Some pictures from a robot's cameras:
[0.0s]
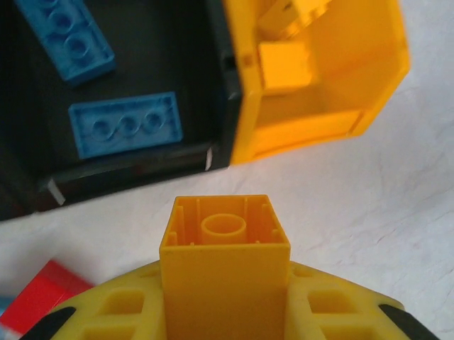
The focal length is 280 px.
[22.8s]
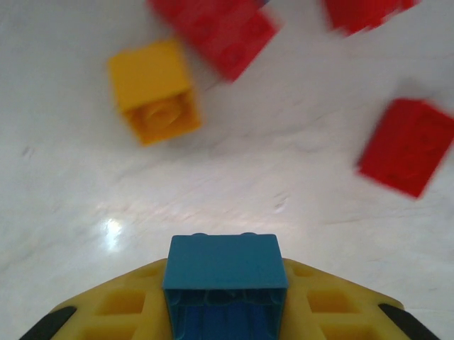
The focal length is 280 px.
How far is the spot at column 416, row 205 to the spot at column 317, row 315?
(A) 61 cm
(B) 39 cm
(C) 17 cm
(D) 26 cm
C
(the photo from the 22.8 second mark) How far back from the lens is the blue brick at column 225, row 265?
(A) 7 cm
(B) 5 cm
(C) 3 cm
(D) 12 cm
A
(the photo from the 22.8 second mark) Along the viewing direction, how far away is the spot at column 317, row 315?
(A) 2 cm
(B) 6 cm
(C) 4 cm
B
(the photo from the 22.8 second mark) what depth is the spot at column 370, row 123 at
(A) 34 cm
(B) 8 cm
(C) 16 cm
C
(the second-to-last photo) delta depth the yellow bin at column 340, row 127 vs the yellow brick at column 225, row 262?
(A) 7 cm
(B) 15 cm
B
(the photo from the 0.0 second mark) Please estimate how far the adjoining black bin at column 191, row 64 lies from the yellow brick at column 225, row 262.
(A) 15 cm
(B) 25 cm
A
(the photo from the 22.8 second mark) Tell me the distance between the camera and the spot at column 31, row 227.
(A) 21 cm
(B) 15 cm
B
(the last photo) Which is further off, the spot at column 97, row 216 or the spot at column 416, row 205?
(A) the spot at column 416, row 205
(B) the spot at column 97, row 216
A
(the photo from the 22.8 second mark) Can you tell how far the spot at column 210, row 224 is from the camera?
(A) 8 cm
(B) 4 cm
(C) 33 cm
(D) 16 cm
D
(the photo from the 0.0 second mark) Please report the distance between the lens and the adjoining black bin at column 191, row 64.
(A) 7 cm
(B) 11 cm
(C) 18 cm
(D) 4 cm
C
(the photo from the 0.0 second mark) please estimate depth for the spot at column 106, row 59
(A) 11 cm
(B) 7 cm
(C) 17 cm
C
